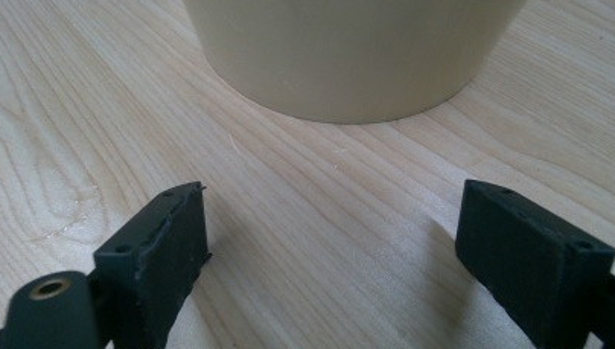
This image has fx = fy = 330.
- From the camera's point of view, which is nearer: pixel column 378, row 304 or pixel column 583, row 325?
- Pixel column 583, row 325.
- Find the distance between pixel column 26, row 87 and the camera. In mm, please.
- 133 mm.
- Is pixel column 430, row 176 farther from the camera than pixel column 521, row 319, or is it the other way around?
- Pixel column 430, row 176.
- From where the camera sits, does pixel column 451, row 49 lie nearer than pixel column 49, row 32? True or false?
- True.
- Q: distance between pixel column 583, row 325 and pixel column 451, row 49? In mm, please.
- 79 mm.
